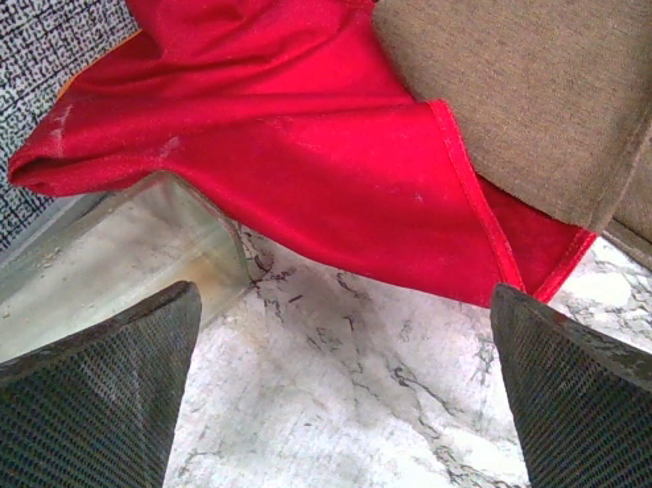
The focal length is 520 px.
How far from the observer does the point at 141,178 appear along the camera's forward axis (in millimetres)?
223

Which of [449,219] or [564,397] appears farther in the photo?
[449,219]

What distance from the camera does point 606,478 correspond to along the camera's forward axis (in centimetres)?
8.0

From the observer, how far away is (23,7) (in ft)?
0.895

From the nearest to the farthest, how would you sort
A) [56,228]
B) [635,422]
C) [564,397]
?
[635,422] < [564,397] < [56,228]

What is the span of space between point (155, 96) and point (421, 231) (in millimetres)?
171

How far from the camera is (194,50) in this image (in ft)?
0.995

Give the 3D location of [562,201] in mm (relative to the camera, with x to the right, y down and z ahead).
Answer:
(117, -21, 249)

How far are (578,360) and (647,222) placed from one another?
0.680ft

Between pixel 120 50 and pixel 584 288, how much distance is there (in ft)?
0.984

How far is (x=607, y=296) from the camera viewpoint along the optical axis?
24.8 centimetres

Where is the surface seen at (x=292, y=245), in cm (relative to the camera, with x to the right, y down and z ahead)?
(-1.4, 0.1, 22.3)

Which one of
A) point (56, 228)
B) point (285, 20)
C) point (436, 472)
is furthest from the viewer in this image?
point (285, 20)

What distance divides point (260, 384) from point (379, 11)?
0.205 m

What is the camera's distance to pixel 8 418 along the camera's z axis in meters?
0.072

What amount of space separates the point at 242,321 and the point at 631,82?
217mm

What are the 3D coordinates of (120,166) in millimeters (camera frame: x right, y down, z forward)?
(-88, -33, 224)

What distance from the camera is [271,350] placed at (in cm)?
23.0

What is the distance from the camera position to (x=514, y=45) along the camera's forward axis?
25.9cm

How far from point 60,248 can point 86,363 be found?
7.48 inches

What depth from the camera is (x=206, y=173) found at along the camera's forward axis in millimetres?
216

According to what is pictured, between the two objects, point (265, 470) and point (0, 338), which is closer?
point (265, 470)

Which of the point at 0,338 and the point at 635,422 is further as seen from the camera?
the point at 0,338
